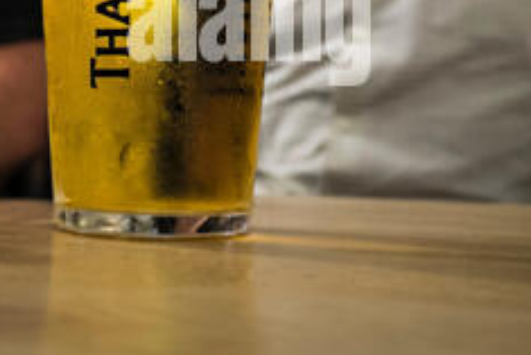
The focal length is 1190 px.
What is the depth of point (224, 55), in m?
0.376
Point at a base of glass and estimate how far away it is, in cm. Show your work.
Pixel: (150, 224)
Endpoints: (55, 220), (247, 227)
Apparent size = √((247 − 55)² + (227 − 220)²) = 192 px
Real size ≈ 6.0 cm
Distance from the camera = focal length × real size ÷ apparent size = 1190 × 6.0 ÷ 192 = 37.2 cm
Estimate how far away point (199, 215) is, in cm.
36.6
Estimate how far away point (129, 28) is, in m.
0.369
